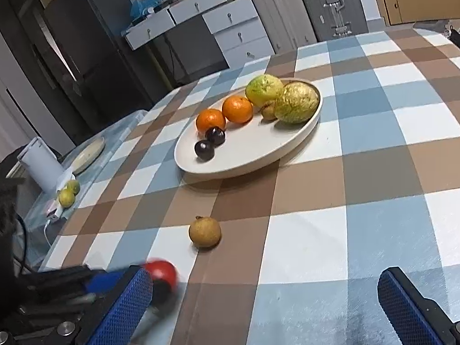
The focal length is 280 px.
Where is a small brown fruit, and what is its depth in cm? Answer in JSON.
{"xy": [203, 232], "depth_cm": 23.1}
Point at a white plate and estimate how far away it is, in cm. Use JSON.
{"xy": [256, 144], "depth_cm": 32.9}
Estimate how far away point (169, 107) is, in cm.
59.3
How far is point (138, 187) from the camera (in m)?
0.378
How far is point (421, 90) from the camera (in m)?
0.291
